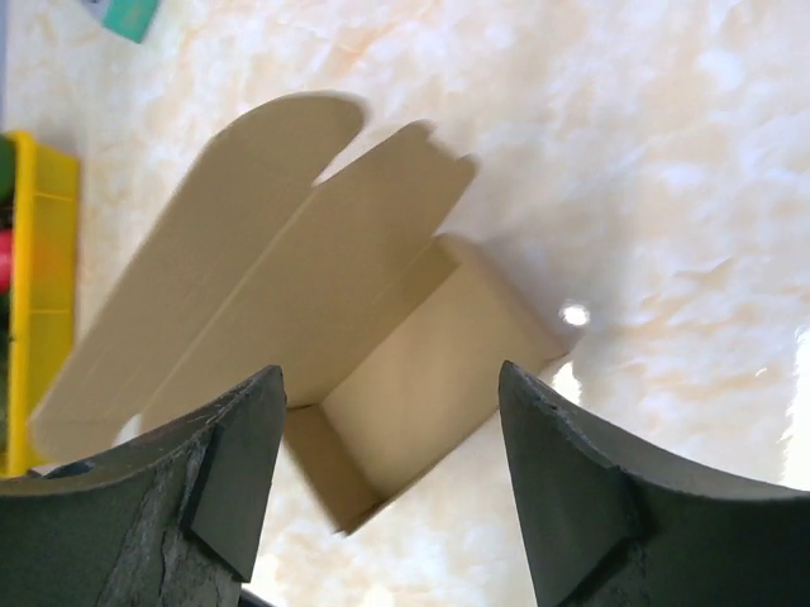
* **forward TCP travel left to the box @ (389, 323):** 12.9 cm
